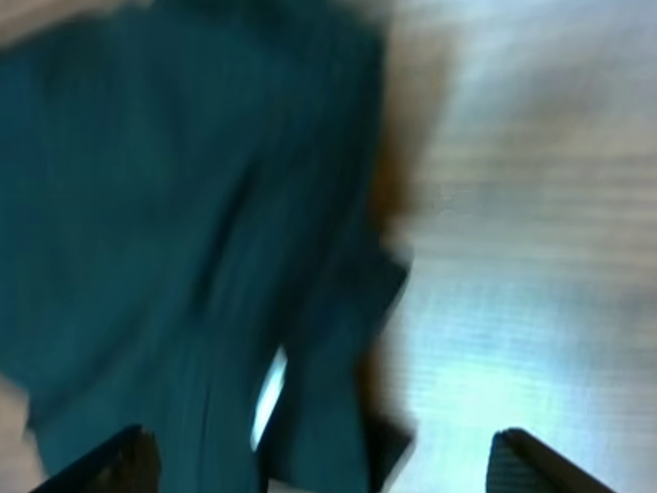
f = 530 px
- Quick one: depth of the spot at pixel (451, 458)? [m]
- 0.222 metres from the camera.
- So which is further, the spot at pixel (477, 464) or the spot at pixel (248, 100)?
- The spot at pixel (477, 464) sits farther back.
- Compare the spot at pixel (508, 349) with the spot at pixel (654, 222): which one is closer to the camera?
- The closer one is the spot at pixel (654, 222).
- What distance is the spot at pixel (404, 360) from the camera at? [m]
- Approximately 0.212 metres.
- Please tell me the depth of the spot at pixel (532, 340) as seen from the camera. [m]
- Depth: 0.193 metres.
